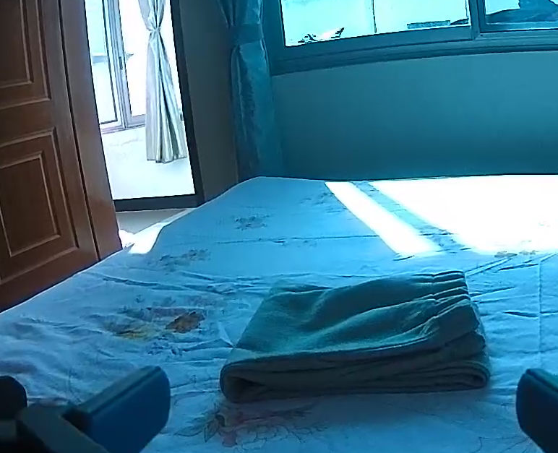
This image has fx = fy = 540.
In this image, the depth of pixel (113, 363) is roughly 0.7 meters.
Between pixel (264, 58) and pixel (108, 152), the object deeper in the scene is pixel (108, 152).
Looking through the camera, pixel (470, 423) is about 0.5 meters away.
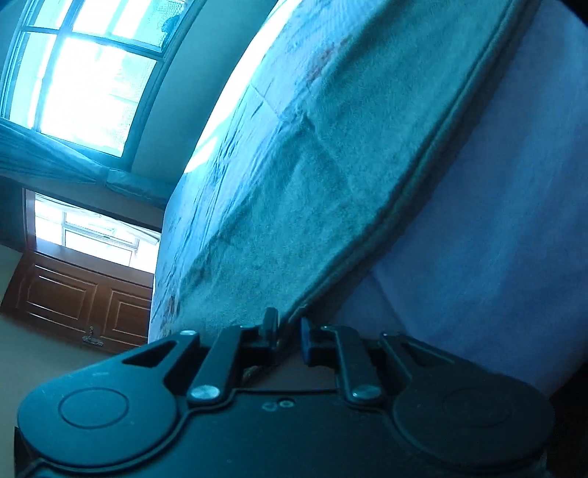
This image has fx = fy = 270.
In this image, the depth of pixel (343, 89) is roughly 0.2 meters.
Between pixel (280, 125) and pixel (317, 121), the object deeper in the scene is pixel (280, 125).
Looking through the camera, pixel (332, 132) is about 0.2 meters away.
